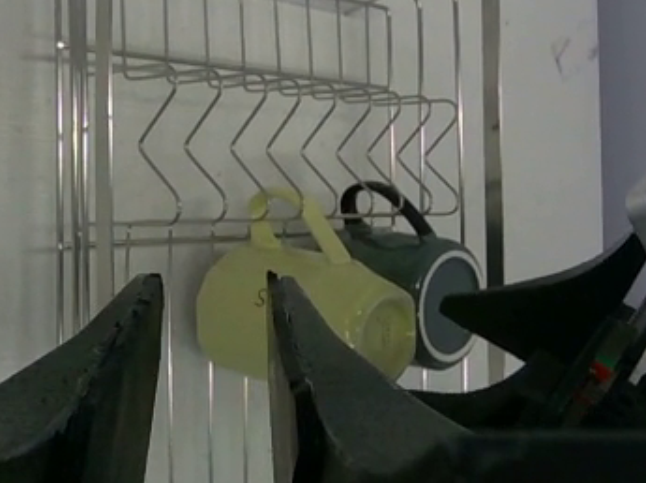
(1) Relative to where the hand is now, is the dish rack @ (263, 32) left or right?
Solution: Right, as far as I can tell.
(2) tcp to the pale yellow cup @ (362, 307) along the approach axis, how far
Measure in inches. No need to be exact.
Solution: 5 inches.
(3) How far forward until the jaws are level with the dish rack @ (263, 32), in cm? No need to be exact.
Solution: 35 centimetres more.
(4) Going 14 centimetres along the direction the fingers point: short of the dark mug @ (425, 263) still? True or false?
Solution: true
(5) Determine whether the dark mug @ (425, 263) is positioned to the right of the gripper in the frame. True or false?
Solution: true
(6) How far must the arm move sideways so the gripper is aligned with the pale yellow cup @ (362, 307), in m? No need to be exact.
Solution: Maybe 0.07 metres right.
